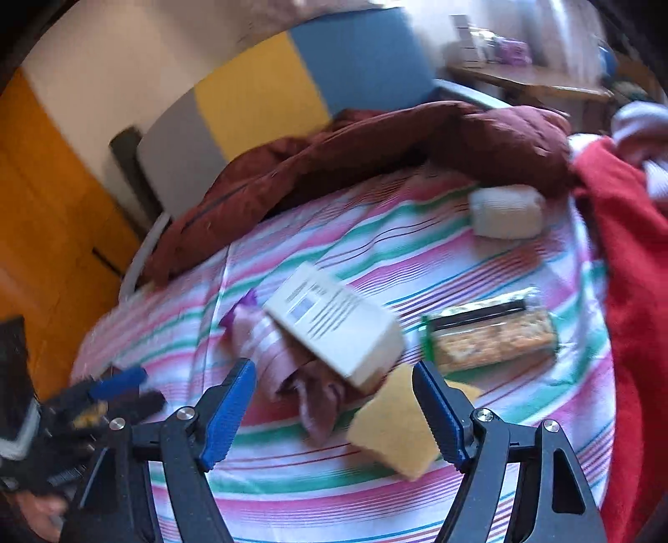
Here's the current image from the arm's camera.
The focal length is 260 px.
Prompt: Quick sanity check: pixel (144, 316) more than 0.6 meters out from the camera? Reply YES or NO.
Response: NO

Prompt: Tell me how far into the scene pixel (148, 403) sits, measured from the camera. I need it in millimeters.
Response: Pixel (148, 403) sits about 126 millimeters away.

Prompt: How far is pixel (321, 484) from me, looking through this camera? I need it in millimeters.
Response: Looks like 147 millimeters.

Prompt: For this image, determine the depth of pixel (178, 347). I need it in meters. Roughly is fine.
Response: I'd estimate 0.30 meters.

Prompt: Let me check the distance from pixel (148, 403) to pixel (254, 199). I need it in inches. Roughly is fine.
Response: It's about 12 inches.

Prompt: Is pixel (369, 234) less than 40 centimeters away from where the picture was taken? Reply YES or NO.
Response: YES

